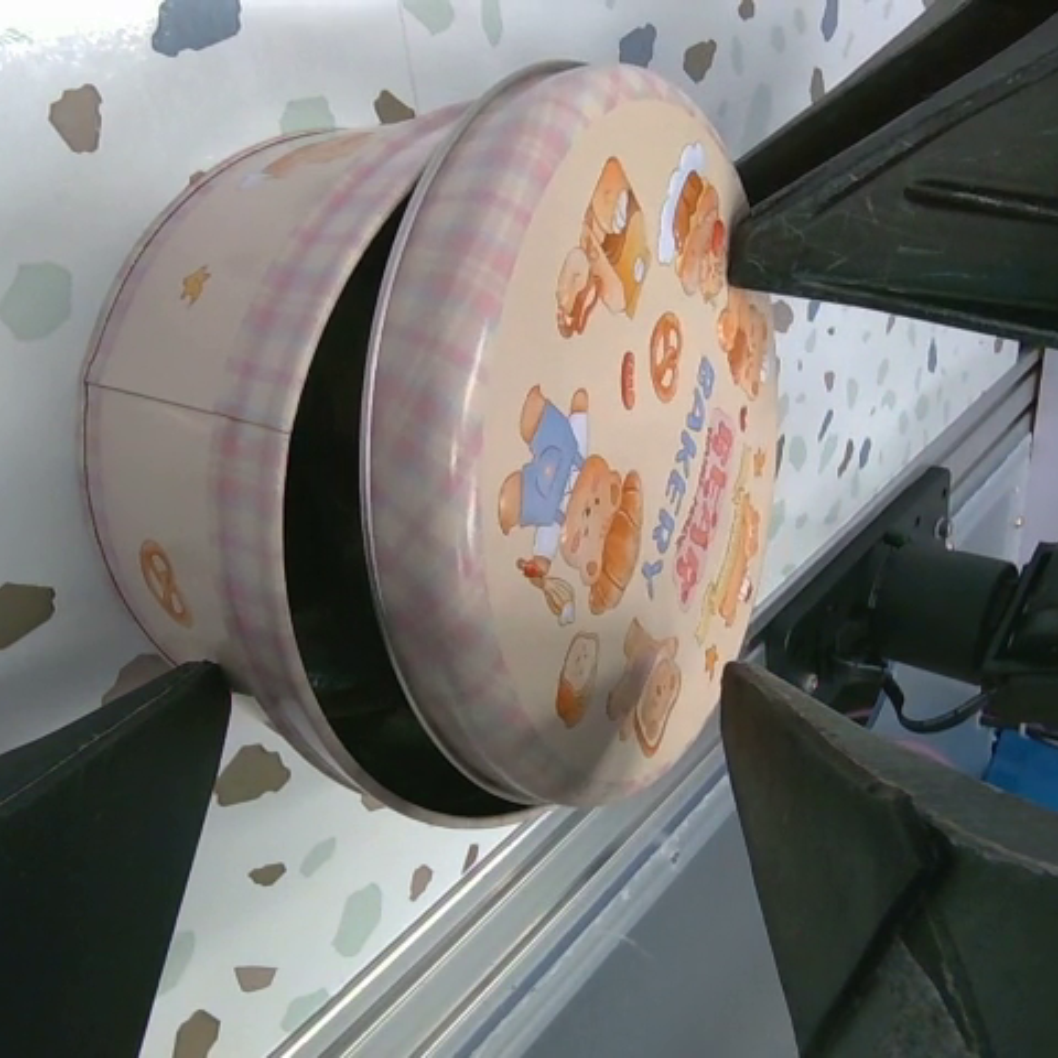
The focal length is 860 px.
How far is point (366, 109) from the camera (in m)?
0.184
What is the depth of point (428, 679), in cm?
12.3
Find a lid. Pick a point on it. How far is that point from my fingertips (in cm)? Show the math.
Where the fingertips would meet: at (469, 678), depth ≈ 14.8 cm
Lid: at (569, 439), depth ≈ 13.2 cm
Ahead = object depth - fingertip depth = 13.2 - 14.8 = -1.6 cm
Right of the fingertips ≈ 1.6 cm
Down from the fingertips ≈ -3.9 cm
Total distance = √(ahead² + right² + down²) = √((-1.6)² + 1.6² + (-3.9)²) = 4.5 cm
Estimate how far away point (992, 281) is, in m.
0.173
